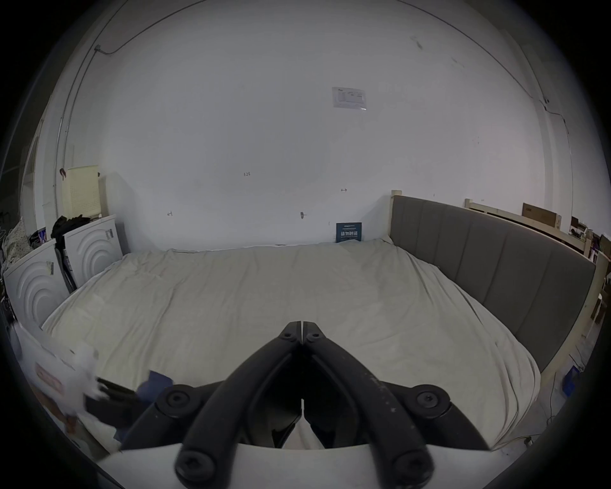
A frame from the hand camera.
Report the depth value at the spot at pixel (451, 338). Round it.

33 centimetres or so.

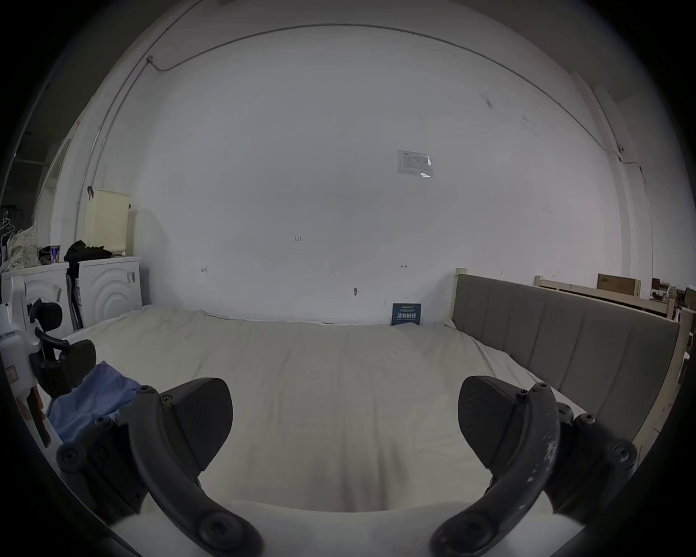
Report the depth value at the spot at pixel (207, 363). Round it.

55 centimetres or so.

